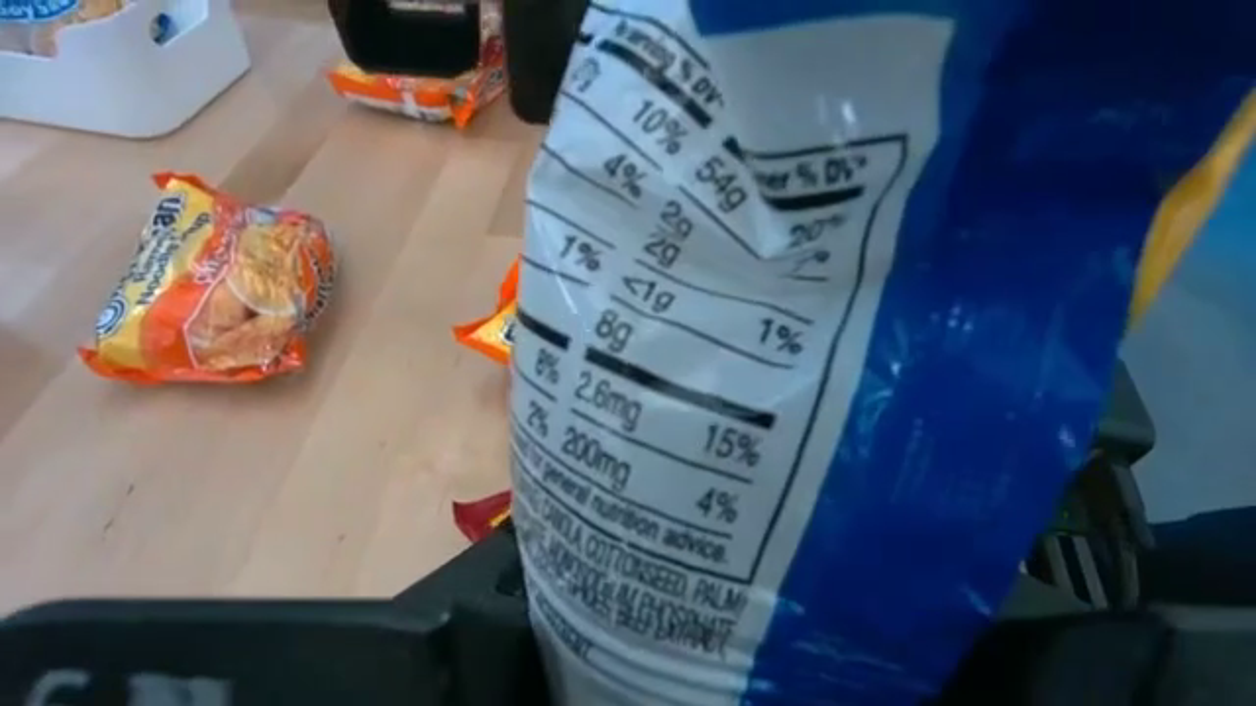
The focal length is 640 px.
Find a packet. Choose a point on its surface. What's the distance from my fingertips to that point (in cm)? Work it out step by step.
Where the fingertips would meet: at (692, 470), depth ~ 11.0 cm
Packet: at (216, 304), depth ~ 30.4 cm
Ahead = object depth - fingertip depth = 30.4 - 11.0 = 19.4 cm
Right of the fingertips ~ -21.1 cm
Down from the fingertips ~ -4.5 cm
Distance = sqrt(ahead**2 + right**2 + down**2) = sqrt(19.4**2 + (-21.1)**2 + (-4.5)**2) = 29.0 cm
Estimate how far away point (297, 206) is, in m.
0.41
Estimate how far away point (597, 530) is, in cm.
5.6
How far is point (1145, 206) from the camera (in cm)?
5.0
